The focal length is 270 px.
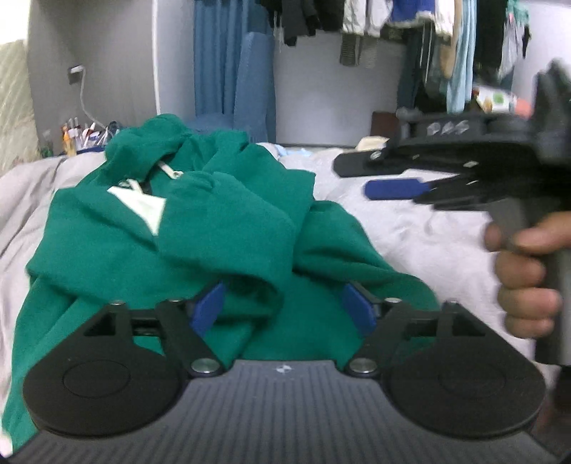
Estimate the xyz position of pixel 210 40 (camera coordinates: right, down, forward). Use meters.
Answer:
(-0.568, -1.387, 1.592)

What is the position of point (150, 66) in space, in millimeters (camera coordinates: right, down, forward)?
(-646, -756, 983)

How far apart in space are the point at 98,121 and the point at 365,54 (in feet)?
5.17

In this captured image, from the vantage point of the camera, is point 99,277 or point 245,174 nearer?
point 99,277

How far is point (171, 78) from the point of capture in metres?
1.22

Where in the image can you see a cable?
[81,95]

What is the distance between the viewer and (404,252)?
31.2 cm

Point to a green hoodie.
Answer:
[213, 221]

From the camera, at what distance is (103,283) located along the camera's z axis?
20.4 centimetres

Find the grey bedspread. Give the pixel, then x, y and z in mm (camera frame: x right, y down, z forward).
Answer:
(410, 228), at (168, 3, 337)

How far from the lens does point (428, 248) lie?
313mm

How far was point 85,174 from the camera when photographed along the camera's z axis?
0.46m

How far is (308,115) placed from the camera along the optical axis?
6.936 feet

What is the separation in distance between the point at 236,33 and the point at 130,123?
42.46 inches

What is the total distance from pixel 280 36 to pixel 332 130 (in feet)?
3.08

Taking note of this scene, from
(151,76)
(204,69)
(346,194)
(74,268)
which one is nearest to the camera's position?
(74,268)

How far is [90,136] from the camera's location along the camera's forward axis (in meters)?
1.01

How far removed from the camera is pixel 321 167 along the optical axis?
487 mm

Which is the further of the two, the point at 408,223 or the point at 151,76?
the point at 151,76

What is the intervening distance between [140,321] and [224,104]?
2.13 meters
